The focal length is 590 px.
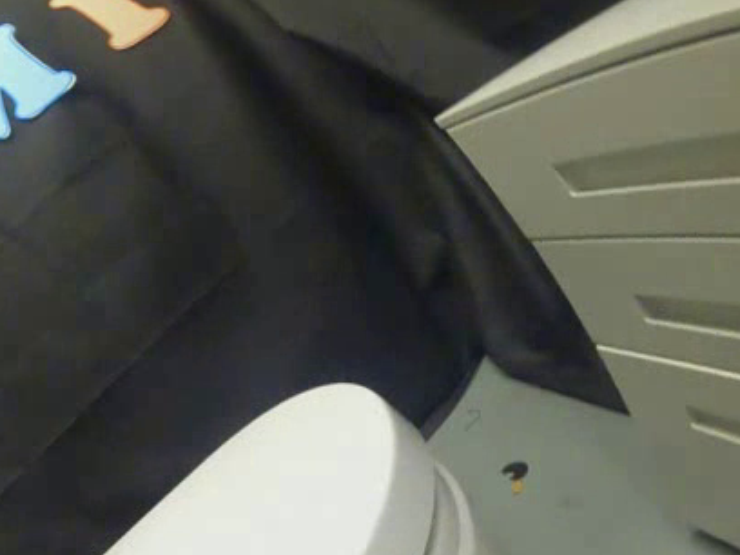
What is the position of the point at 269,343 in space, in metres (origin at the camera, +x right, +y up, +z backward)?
(-0.209, -0.157, -1.221)

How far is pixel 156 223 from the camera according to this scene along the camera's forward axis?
1.174m

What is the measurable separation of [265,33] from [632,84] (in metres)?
1.146

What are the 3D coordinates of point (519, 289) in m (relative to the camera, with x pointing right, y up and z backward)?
(0.320, -0.019, -1.248)

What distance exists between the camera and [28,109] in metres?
1.107

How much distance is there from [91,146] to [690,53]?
119.4 cm

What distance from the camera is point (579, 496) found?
2.564 ft

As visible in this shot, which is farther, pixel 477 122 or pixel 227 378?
pixel 227 378

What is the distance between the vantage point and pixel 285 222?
1.273 meters

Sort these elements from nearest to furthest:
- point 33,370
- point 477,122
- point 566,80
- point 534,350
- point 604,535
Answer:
point 566,80 → point 477,122 → point 604,535 → point 33,370 → point 534,350

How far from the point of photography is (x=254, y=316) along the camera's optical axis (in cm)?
121.8

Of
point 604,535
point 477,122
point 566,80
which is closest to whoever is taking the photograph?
point 566,80

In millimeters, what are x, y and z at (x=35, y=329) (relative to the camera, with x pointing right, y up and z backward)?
(-657, -94, -1042)

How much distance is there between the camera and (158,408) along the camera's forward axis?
1.110m

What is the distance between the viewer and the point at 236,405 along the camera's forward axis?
1175 mm

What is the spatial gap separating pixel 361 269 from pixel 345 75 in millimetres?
502

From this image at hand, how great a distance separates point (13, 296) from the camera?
1.035m

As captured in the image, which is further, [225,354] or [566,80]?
[225,354]

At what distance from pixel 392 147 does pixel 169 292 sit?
0.603 m

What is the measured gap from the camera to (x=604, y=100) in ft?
0.955

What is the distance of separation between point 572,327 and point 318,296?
0.538 meters

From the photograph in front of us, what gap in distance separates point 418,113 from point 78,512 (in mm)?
1171

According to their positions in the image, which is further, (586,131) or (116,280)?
(116,280)
